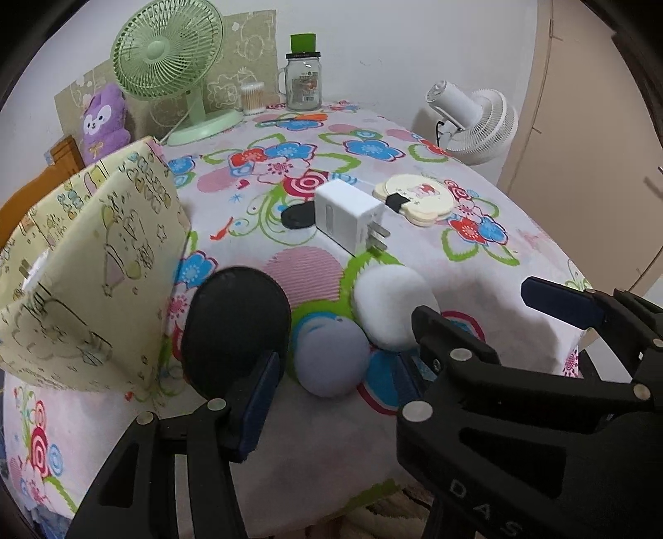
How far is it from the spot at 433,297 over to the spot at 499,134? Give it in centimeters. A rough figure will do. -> 66 cm
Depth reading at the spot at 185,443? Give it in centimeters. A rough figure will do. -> 6 cm
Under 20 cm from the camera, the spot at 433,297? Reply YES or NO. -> YES
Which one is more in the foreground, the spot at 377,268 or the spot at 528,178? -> The spot at 377,268
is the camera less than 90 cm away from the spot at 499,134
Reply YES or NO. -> YES
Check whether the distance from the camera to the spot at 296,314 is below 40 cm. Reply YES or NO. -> YES
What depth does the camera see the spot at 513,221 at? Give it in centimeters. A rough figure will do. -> 22 cm
